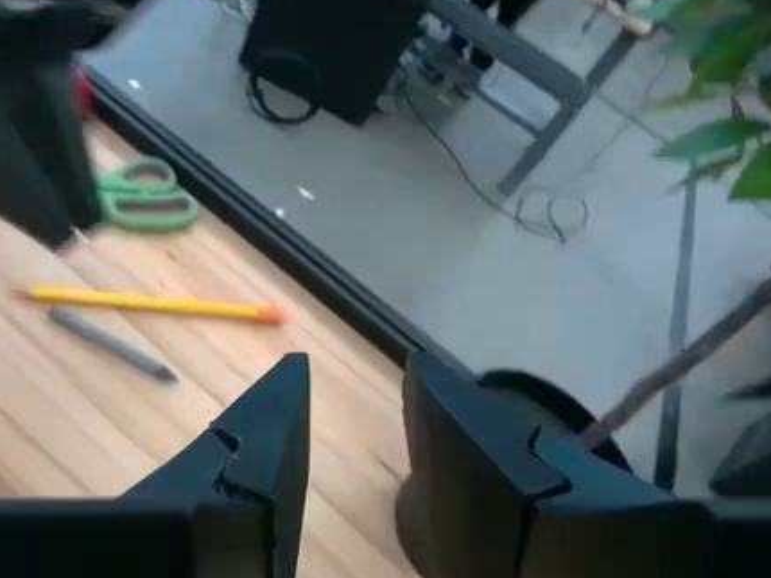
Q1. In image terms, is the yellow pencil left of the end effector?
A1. Yes.

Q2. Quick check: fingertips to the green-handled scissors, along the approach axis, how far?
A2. 34.6 cm or so.

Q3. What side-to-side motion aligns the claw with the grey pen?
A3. From here, 13.2 cm to the left.

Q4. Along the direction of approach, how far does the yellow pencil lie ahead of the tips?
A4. Around 26.6 cm forward.

